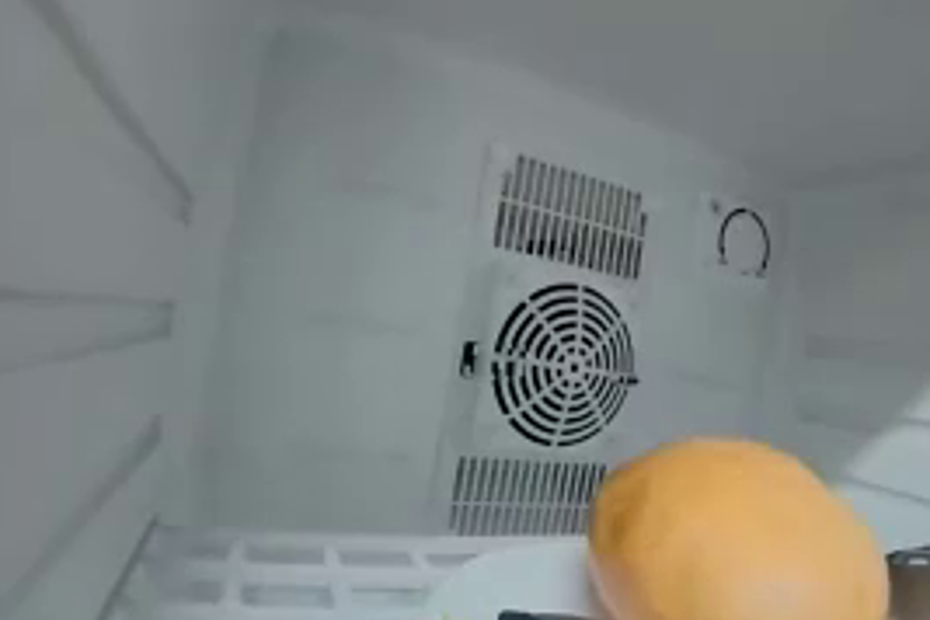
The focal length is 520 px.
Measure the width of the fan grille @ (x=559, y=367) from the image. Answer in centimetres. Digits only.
7.7
